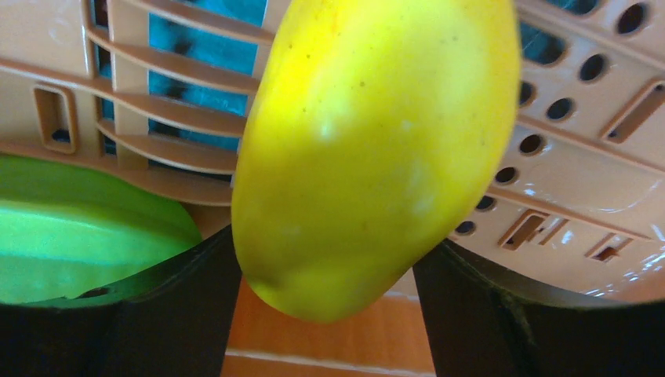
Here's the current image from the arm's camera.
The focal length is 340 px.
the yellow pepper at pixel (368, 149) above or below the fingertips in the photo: above
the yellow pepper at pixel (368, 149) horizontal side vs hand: right
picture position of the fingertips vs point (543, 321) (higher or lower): higher
